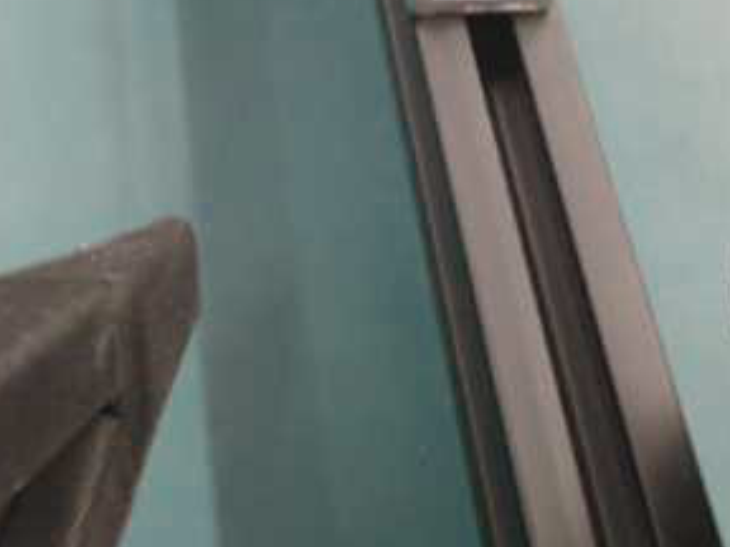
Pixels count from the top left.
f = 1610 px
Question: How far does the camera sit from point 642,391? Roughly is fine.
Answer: 7 inches.

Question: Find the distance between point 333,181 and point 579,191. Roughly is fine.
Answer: 2 inches.

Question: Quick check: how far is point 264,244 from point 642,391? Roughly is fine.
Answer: 3 inches.

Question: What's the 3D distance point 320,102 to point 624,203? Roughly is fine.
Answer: 2 inches.

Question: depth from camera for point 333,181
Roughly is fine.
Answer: 9 inches.

